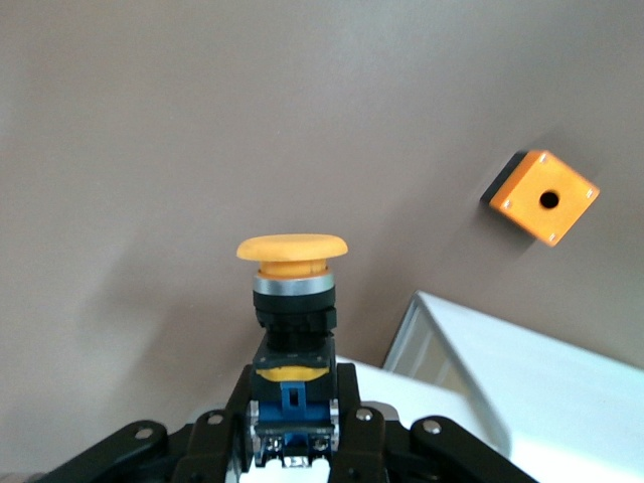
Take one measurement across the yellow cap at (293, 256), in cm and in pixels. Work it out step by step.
Actual size ≈ 3.7 cm
Edges: (237, 256), (338, 256)
Size in pixels = 338 − 237 = 101 px
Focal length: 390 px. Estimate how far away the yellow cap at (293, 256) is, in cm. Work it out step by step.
Depth = focal length × actual size / size in pixels = 390 × 3.7 / 101 = 14.3 cm
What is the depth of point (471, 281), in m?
0.505
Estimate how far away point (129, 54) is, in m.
0.450
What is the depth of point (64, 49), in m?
0.451
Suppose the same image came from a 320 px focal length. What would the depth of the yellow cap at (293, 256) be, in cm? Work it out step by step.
Depth = focal length × actual size / size in pixels = 320 × 3.7 / 101 = 11.7 cm
